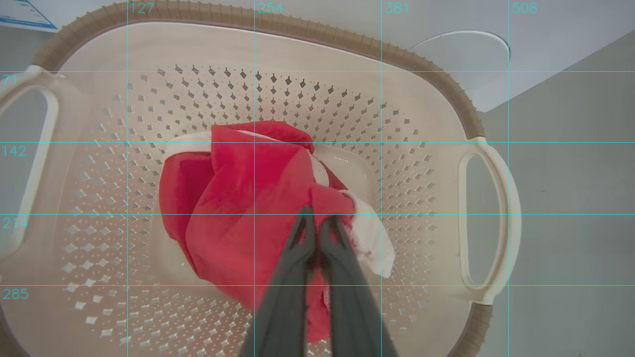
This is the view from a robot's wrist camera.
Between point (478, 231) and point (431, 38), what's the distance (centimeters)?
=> 28.0
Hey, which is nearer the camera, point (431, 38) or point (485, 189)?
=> point (431, 38)
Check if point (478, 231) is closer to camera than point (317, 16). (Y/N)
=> N.
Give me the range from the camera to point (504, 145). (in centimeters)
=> 36.7
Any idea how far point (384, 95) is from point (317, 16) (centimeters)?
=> 11.2
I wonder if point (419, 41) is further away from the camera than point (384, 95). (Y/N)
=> Y.
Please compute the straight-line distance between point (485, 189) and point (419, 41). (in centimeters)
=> 24.9
